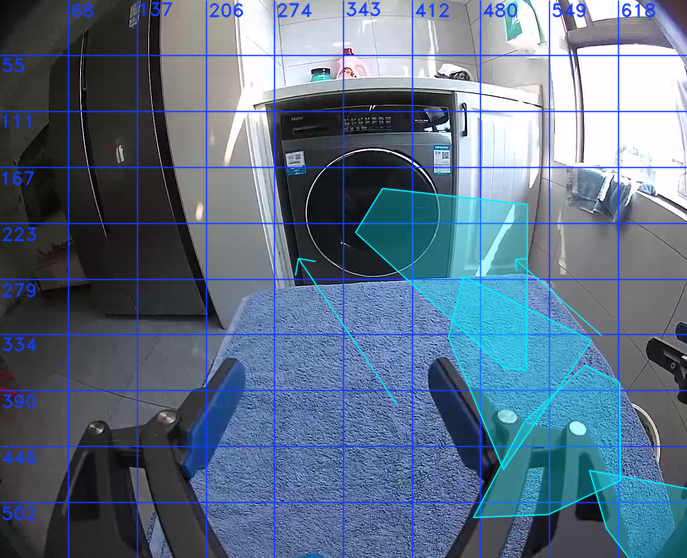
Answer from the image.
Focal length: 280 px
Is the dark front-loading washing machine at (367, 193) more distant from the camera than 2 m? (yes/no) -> no
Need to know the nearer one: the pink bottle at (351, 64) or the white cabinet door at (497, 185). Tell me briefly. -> The white cabinet door is the nearer one.
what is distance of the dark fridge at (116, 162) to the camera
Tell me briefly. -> Estimated at 0.821 m.
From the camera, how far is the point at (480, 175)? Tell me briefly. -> Estimated at 0.907 m.
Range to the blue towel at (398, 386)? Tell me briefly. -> Close to 0.306 m.
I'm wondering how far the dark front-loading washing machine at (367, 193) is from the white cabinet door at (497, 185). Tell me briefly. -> Somewhere around 0.530 m.
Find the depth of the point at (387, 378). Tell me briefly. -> 0.318 m.
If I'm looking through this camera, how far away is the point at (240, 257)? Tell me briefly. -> Depth: 0.994 m.
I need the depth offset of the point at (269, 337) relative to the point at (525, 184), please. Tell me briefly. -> Something like -0.505 m.
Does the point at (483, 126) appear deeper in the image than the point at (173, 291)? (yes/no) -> no
